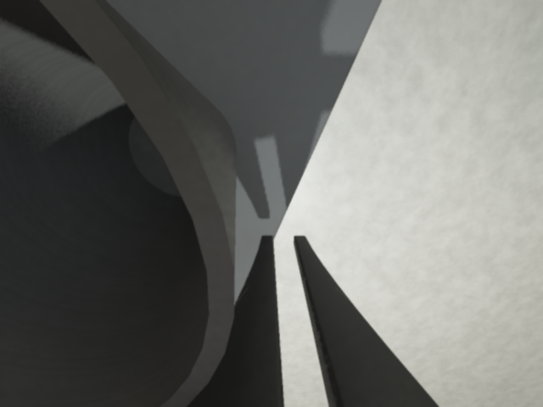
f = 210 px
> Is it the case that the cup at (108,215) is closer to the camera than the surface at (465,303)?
yes
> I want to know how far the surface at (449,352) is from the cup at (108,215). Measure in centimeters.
168.8cm
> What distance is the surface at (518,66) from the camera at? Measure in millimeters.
645mm
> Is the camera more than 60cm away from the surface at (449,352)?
yes
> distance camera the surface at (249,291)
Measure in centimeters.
7.6cm
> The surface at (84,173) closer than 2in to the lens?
no
